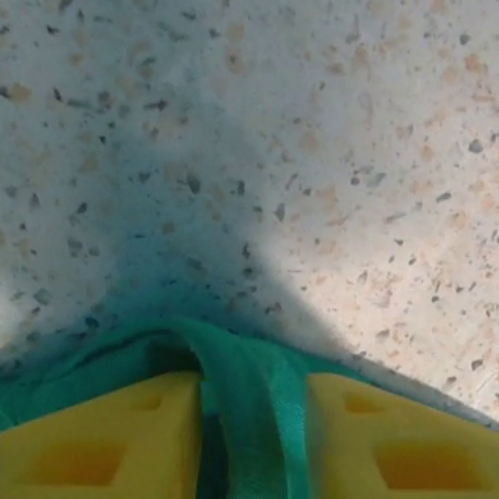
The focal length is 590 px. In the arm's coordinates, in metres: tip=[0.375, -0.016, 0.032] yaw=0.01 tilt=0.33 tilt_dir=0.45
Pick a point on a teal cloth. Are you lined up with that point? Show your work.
Teal cloth: at (253, 393)
Where the gripper would land: (252, 403)
Offset right in the image: about -0.001 m
Offset up in the image: about 0.003 m
Image right, in the arm's axes = (cos(yaw), sin(yaw)) = (cos(0.01), sin(0.01)) = (1.000, 0.010)
Image up, in the arm's axes = (-sin(yaw), cos(yaw)) = (-0.010, 1.000)
Move = offset right * image right + offset up * image up = -0.001 * (1.000, 0.010) + 0.003 * (-0.010, 1.000) = (-0.001, 0.003) m
Goal = tip + move = (0.375, -0.016) + (-0.001, 0.003) = (0.374, -0.013) m
Distance to move = sqrt((-0.001)^2 + 0.003^2) = 0.003 m
Lined up (within 0.02 m)? 0.003 < 0.02, so yes
